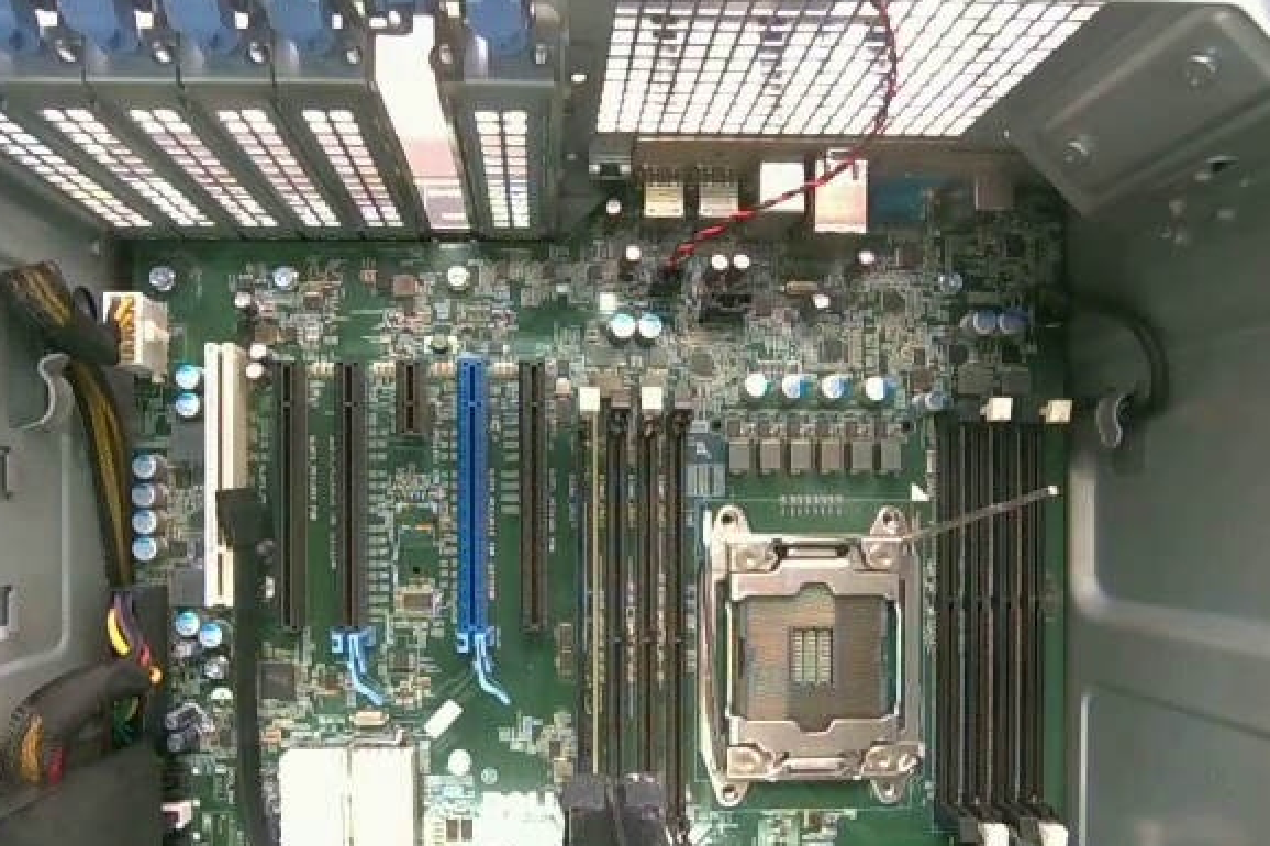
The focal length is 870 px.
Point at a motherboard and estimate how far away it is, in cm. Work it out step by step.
Location: (618, 504)
Edge pixels: (152, 582), (1061, 560)
Size in the image = √((1061 − 152)² + (582 − 560)²) = 909 px
Real size ≈ 31.5 cm
Depth = focal length × real size ÷ size in the image = 870 × 31.5 ÷ 909 = 30.1 cm
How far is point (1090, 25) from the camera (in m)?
0.200
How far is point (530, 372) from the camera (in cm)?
29.0
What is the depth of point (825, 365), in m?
0.299
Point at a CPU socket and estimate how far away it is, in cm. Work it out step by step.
Location: (814, 618)
Edge pixels: (809, 538), (812, 779)
Size in the image = √((812 − 809)² + (779 − 538)²) = 241 px
Real size ≈ 8.2 cm
Depth = focal length × real size ÷ size in the image = 870 × 8.2 ÷ 241 = 29.6 cm
